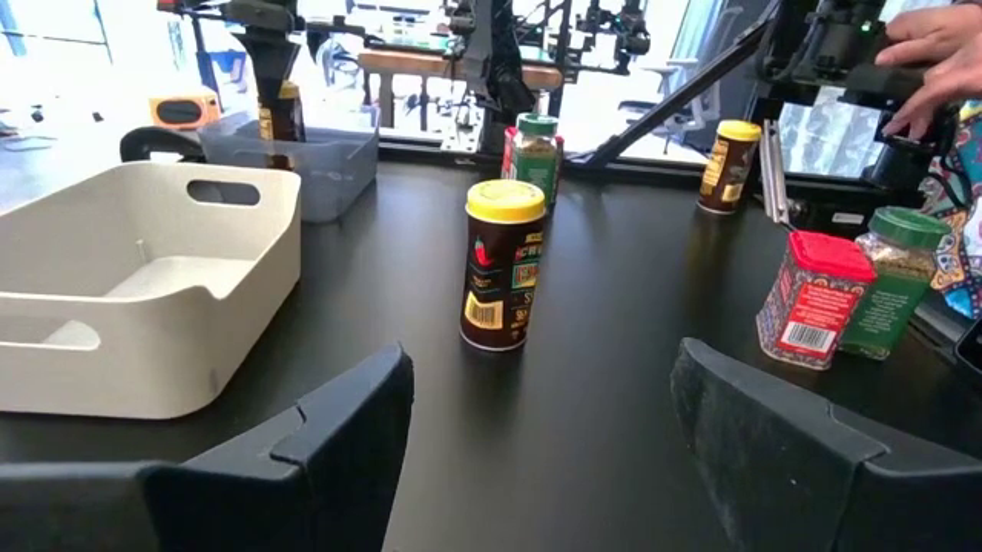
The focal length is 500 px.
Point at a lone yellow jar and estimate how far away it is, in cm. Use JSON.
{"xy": [502, 266], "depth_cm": 32.7}
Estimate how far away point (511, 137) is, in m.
0.57
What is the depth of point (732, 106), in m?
0.79
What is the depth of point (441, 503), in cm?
26.3
